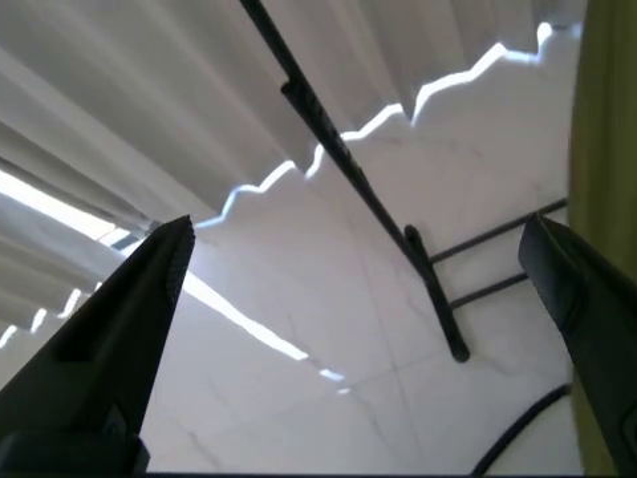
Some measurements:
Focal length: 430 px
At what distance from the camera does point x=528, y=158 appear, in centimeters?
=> 120.5
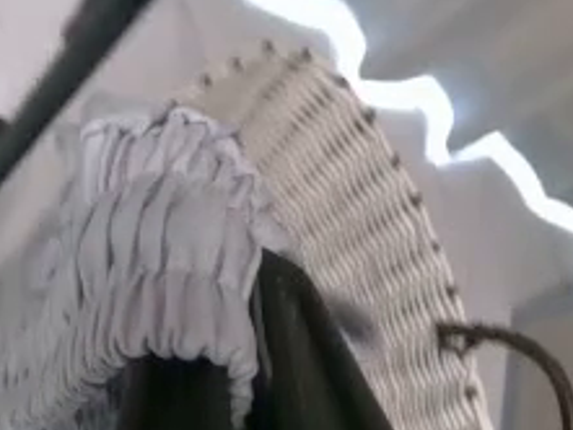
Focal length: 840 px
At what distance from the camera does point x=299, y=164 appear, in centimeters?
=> 70.5
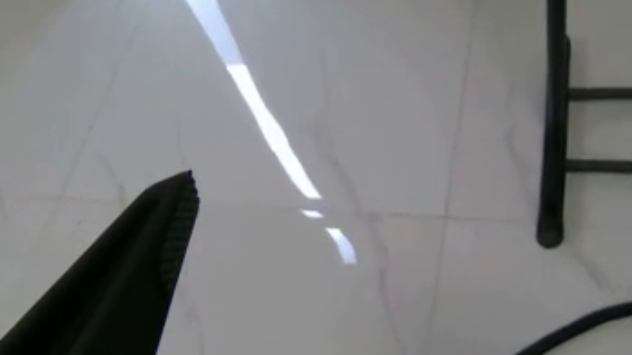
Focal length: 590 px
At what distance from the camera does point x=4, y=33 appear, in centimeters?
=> 161.7
